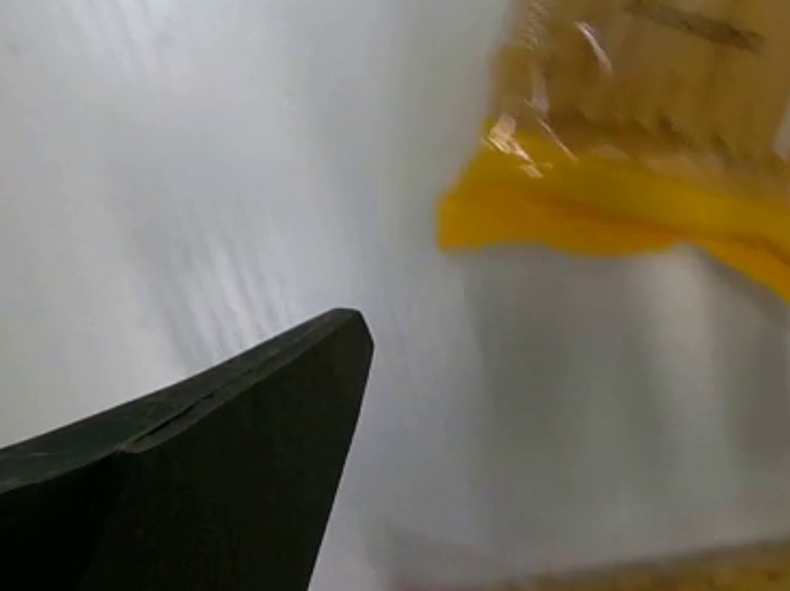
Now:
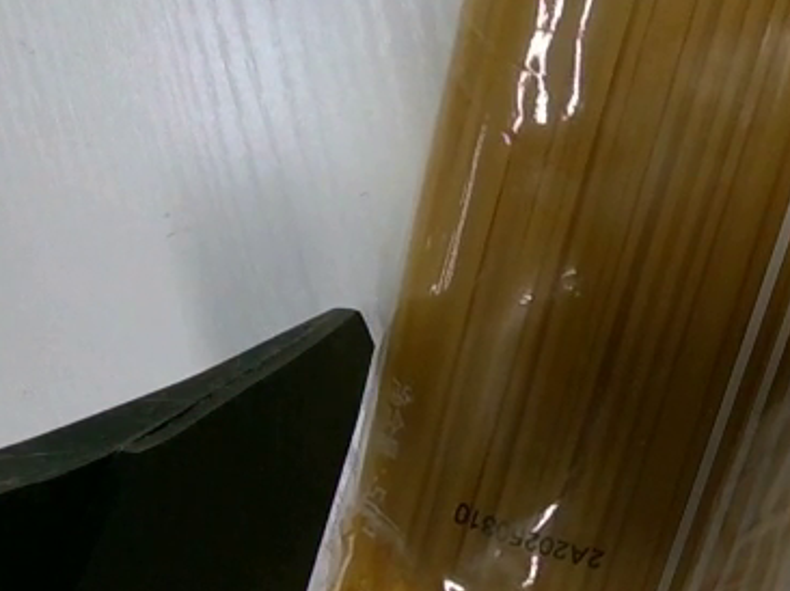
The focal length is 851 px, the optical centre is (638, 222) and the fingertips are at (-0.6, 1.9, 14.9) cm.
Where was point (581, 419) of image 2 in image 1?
out of view
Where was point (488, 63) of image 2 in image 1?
out of view
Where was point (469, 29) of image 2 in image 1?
out of view
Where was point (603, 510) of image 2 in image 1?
out of view
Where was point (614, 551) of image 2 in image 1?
[767, 34]
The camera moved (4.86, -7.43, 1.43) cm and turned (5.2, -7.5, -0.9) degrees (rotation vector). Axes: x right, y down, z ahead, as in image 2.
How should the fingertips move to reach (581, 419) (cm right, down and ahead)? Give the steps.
Match in image 1: out of view, so can't triangulate
Estimated depth: about 13.5 cm
Right of the camera = (x - centre x) * depth / focal length = (581 - 638) * 13.5 / 851 = -0.9 cm
Down from the camera = (y - centre y) * depth / focal length = (419 - 222) * 13.5 / 851 = 3.1 cm
From the fingertips = (right, down, depth) - fingertips = (-0.9, 3.1, 13.5) - (-0.6, 1.9, 14.9) = (-0.3, 1.2, -1.4) cm
Is that point where the fingertips would close? yes
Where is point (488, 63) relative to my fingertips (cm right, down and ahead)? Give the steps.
Match in image 1: out of view, so can't triangulate
Estimated depth: about 12.9 cm
Right of the camera = (x - centre x) * depth / focal length = (488 - 638) * 12.9 / 851 = -2.3 cm
Down from the camera = (y - centre y) * depth / focal length = (63 - 222) * 12.9 / 851 = -2.4 cm
From the fingertips = (right, down, depth) - fingertips = (-2.3, -2.4, 12.9) - (-0.6, 1.9, 14.9) = (-1.7, -4.3, -2.0) cm
Is that point where the fingertips would close? no
